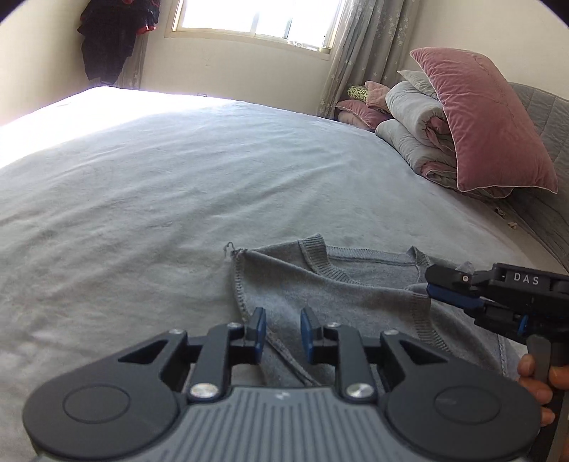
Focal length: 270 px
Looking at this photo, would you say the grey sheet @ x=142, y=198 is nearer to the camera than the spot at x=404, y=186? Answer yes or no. yes
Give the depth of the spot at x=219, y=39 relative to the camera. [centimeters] about 161.6 centimeters
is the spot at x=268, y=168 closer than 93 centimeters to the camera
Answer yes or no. yes
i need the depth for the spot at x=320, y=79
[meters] about 1.883 meters
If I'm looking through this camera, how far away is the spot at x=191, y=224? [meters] about 0.276 meters
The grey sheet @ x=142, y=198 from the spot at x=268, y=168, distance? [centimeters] about 23.6 centimeters
